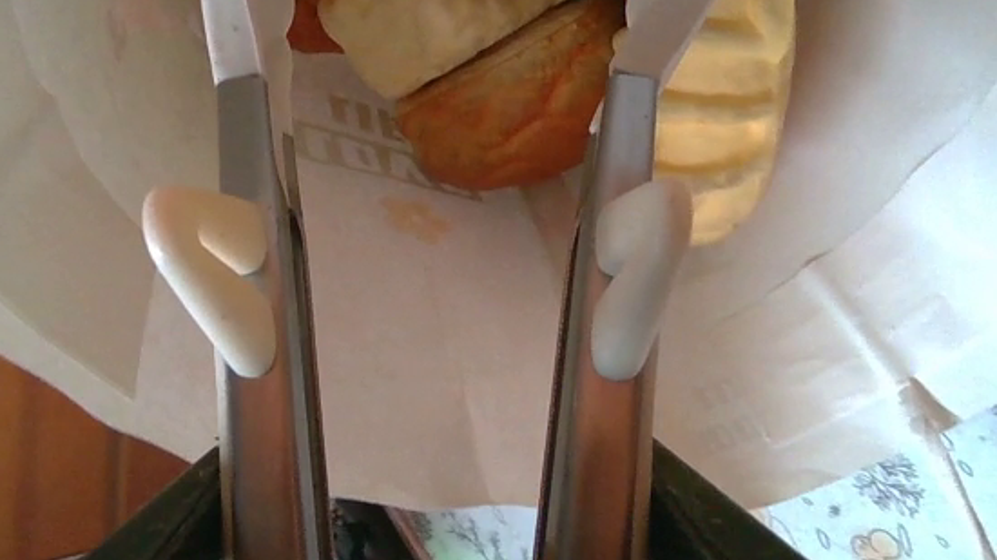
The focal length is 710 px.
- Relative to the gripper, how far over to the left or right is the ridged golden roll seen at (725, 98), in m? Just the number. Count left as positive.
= -0.072
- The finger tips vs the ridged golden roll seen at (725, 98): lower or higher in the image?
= lower
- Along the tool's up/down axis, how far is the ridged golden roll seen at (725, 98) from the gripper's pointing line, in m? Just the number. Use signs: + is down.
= -0.025
